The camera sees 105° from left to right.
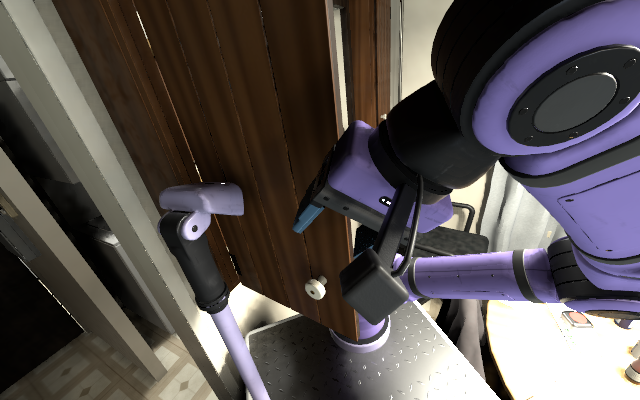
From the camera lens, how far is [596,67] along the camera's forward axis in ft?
0.287

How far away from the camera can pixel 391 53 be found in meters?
1.629

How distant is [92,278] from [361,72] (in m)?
1.784

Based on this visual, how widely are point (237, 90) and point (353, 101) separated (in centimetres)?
125.4

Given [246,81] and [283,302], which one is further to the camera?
[283,302]

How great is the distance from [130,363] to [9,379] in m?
0.793

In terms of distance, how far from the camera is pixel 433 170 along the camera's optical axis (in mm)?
145

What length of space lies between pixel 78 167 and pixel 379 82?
138.8 cm

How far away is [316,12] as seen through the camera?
22.6 centimetres

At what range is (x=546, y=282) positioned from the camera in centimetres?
37.1

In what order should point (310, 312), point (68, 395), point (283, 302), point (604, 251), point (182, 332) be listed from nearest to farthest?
point (604, 251) < point (310, 312) < point (283, 302) < point (182, 332) < point (68, 395)

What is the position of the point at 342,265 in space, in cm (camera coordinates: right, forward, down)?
(3.4, 37.0, 9.8)

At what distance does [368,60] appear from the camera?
135.1cm

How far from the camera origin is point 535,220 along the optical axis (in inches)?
63.65

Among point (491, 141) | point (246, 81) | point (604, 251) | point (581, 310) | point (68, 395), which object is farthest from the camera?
point (68, 395)

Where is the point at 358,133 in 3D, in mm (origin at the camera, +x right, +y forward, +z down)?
(28, 177, -48)

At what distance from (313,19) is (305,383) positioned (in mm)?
774

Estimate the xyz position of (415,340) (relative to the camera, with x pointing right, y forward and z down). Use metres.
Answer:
(0.275, 0.711, 0.404)

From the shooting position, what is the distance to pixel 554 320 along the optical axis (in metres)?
0.909

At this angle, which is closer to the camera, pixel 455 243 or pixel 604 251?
pixel 604 251

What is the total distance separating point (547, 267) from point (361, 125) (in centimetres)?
40.5

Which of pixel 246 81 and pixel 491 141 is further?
pixel 246 81

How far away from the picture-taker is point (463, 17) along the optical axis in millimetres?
118
